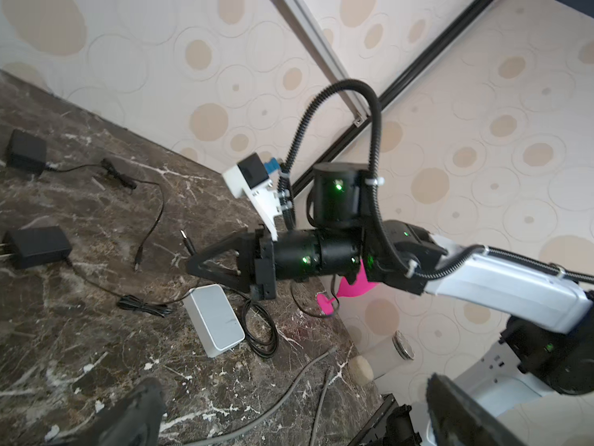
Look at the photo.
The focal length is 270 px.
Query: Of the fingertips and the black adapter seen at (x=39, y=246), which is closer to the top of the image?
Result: the black adapter seen at (x=39, y=246)
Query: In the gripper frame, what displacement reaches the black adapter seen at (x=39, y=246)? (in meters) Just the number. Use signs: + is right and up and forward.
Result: (-0.284, -0.054, 0.211)
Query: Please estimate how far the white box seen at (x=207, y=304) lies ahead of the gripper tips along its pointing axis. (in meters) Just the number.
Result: 0.286
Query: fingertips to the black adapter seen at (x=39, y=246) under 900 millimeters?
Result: yes
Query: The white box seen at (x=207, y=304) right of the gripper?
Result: no
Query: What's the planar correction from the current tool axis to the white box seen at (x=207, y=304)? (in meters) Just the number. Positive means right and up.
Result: (-0.134, -0.195)
